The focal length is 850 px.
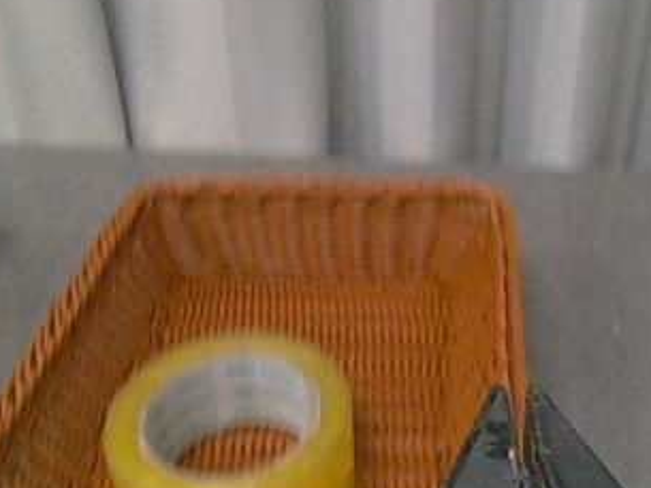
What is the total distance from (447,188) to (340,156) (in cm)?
21.5

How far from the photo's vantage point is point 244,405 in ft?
1.454

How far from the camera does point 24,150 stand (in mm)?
758

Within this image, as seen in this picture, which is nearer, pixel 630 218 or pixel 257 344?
pixel 257 344

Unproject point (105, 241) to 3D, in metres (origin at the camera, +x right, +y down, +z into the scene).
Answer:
(-0.126, -0.002, 0.512)

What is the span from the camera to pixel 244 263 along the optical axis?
1.847 ft

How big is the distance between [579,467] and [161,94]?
0.680 m

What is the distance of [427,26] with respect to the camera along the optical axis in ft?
2.116

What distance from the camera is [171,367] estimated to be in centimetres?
41.8

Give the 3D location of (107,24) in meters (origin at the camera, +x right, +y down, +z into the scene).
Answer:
(-0.174, -0.178, 0.704)

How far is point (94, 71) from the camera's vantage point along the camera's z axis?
707mm

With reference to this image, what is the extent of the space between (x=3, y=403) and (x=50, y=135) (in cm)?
39.6

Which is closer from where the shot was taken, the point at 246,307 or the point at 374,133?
the point at 246,307

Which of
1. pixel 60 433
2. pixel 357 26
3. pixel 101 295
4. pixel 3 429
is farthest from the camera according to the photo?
pixel 357 26

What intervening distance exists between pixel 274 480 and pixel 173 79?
1.429 feet

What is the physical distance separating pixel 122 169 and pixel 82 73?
83mm

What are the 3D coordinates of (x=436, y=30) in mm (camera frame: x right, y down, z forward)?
(86, -165, 645)

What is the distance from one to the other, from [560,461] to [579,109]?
0.627m

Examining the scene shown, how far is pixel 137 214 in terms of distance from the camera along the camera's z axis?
0.539 m

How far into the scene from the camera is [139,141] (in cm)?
76.0

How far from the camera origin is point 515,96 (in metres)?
0.697

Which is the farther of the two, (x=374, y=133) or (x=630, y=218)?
(x=374, y=133)

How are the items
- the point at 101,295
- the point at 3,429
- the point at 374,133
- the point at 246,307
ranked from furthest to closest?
the point at 374,133 > the point at 246,307 > the point at 101,295 > the point at 3,429
